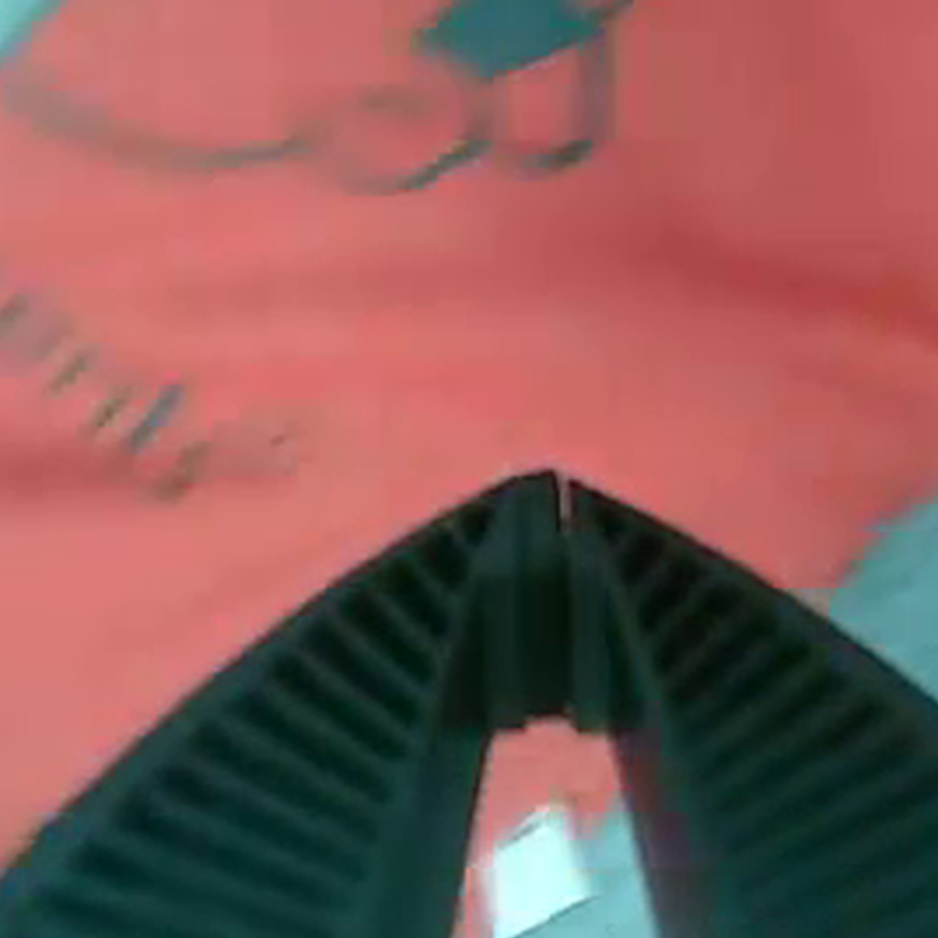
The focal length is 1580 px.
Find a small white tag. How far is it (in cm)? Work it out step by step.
Position in the image: (533, 873)
Edges: (487, 895), (577, 850)
Size in the image = sqrt((577 - 487)^2 + (895 - 850)^2) = 101 px
True size: about 1.6 cm
Distance from the camera = focal length * true size / size in the image = 1580 * 1.6 / 101 = 25.0 cm
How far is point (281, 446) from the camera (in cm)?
24.2
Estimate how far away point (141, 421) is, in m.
0.249
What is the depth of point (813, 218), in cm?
22.8
